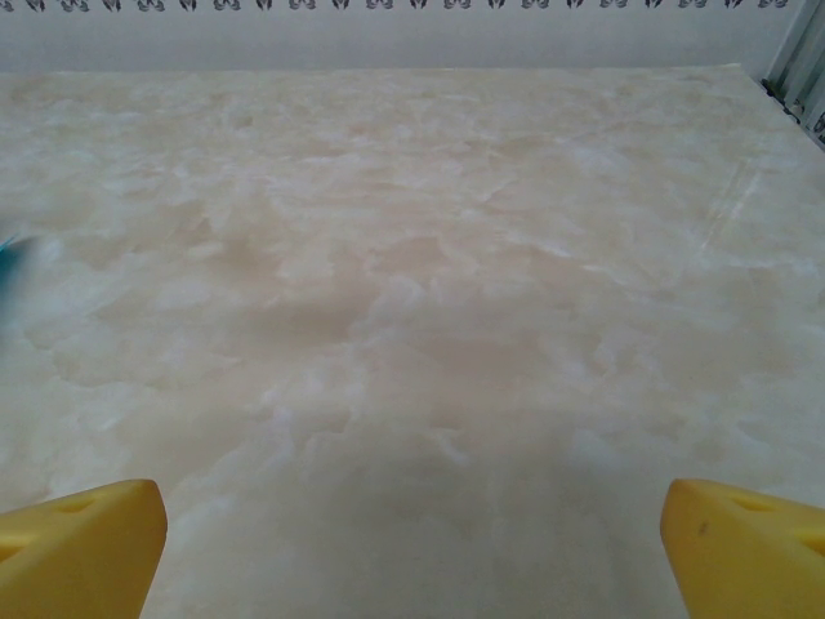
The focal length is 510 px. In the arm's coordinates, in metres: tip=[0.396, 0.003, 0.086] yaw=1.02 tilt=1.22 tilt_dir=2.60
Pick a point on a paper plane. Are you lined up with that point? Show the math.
Paper plane: at (3, 245)
Where the gripper would land if it went straight down: (422, 613)
Gap right in the picture: about -0.213 m
Gap up in the picture: about 0.167 m
Picture right, in the arm's axes = (cos(yaw), sin(yaw)) = (cos(1.02), sin(1.02)) = (0.523, 0.852)
Picture up, in the arm's axes = (-sin(yaw), cos(yaw)) = (-0.852, 0.523)
Move = gap right * picture right + gap up * picture up = -0.213 * (0.523, 0.852) + 0.167 * (-0.852, 0.523) = (-0.254, -0.094) m
Target = tip + move = (0.396, 0.003) + (-0.254, -0.094) = (0.142, -0.091) m
Distance to move = sqrt((-0.254)^2 + (-0.094)^2) = 0.271 m
Lined up (within 0.02 m)? 0.271 >= 0.02, so no
